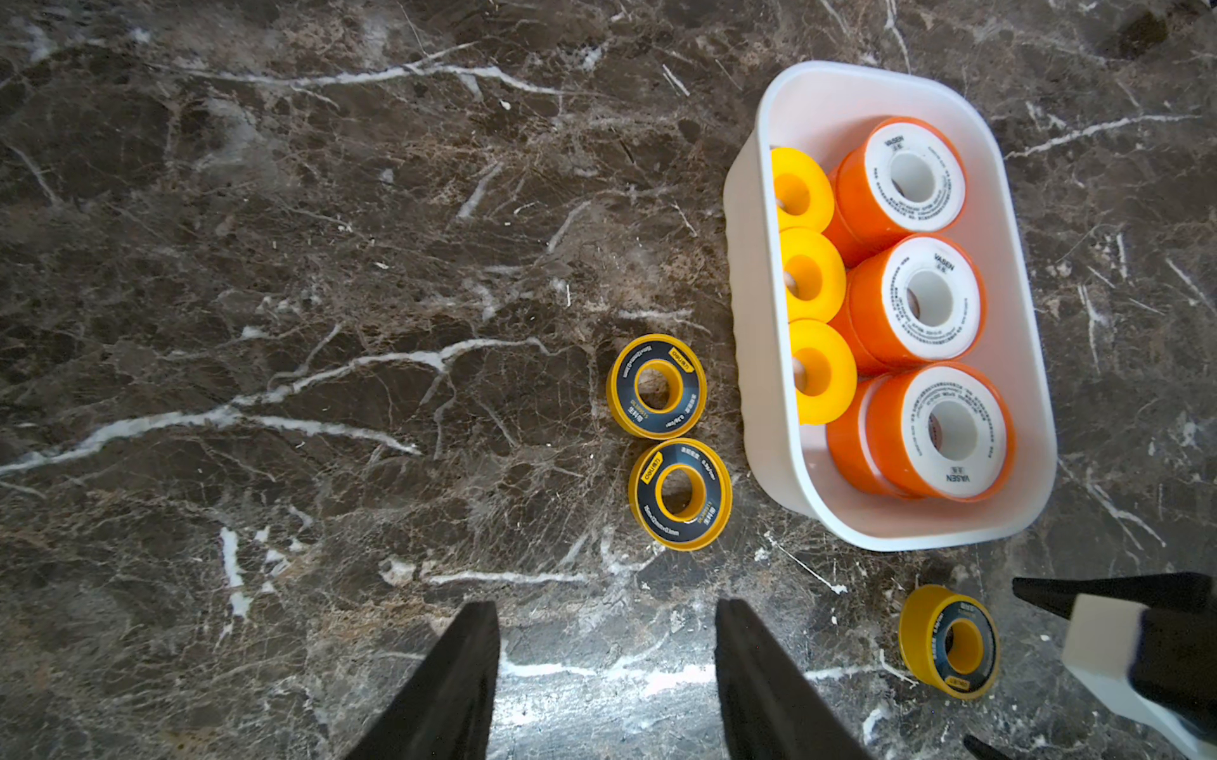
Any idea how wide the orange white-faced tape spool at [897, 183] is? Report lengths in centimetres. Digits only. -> 7.9
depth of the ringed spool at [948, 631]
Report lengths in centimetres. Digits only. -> 26.1
